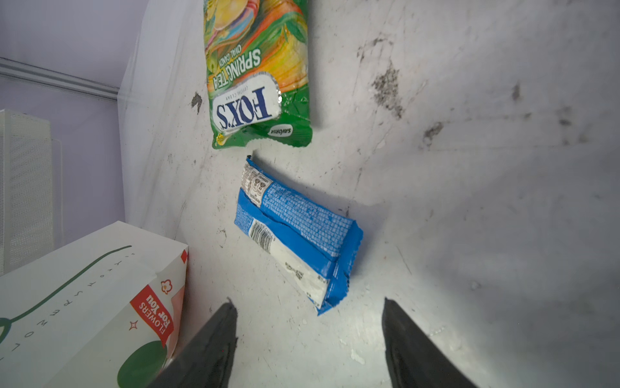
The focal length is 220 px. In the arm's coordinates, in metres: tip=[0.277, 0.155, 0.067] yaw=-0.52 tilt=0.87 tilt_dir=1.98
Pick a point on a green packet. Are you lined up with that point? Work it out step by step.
Green packet: at (255, 31)
Where the gripper would land, going straight down: (363, 275)
Gap right in the picture ≈ -0.060 m
Gap up in the picture ≈ 0.151 m
Picture right, in the arm's axes = (cos(yaw), sin(yaw)) = (cos(-0.52), sin(-0.52)) = (0.868, -0.497)
Picture up, in the arm's axes = (-sin(yaw), cos(yaw)) = (0.497, 0.868)
Move = gap right × picture right + gap up × picture up = -0.060 × (0.868, -0.497) + 0.151 × (0.497, 0.868) = (0.023, 0.161) m
New position = tip + move = (0.277, 0.155) + (0.023, 0.161) = (0.300, 0.316) m
Length of the move = √(0.023² + 0.161²) = 0.163 m
Lined up (within 0.02 m)? 0.163 ≥ 0.02, so no
